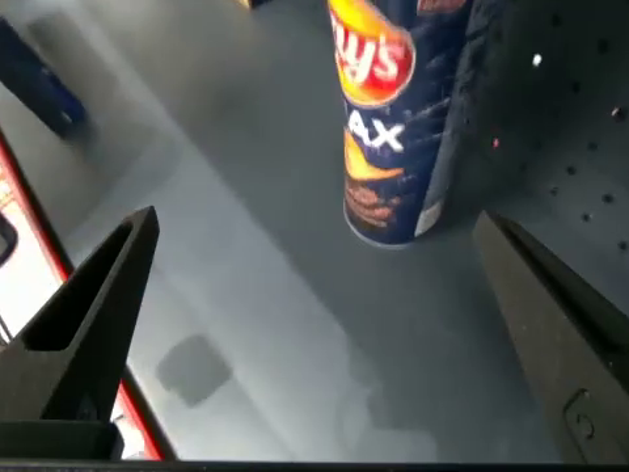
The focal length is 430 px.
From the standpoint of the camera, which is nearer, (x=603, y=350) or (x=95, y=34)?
(x=603, y=350)

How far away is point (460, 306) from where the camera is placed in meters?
0.276

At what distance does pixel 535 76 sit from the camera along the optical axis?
0.235 m

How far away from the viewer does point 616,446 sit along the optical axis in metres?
0.074

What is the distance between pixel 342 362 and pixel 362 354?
1.3 centimetres

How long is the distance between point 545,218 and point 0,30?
1.287 ft

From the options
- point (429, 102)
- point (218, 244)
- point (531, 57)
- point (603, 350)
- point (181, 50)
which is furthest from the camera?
point (181, 50)

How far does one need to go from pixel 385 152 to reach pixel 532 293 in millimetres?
112

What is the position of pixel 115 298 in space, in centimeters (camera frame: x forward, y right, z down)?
(9.2, -4.4, 1.4)

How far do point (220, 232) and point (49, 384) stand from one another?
0.821 ft

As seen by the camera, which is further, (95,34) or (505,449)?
(95,34)

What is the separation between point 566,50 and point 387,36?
124mm

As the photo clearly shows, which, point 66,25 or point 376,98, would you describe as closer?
point 376,98

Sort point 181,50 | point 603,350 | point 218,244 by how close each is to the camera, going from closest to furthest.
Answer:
point 603,350 < point 218,244 < point 181,50

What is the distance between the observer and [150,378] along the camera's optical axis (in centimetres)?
27.8

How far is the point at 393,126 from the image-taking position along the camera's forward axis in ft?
0.590

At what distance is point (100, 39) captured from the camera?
1.352 ft

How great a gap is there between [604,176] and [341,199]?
157mm

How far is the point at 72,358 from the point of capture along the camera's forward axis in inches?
2.88

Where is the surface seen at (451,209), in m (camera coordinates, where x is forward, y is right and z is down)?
(0.301, 0.094, -0.018)

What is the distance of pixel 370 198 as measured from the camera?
0.244 metres

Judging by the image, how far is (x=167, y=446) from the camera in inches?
10.29

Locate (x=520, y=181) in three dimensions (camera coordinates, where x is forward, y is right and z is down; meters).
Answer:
(0.295, 0.139, -0.037)
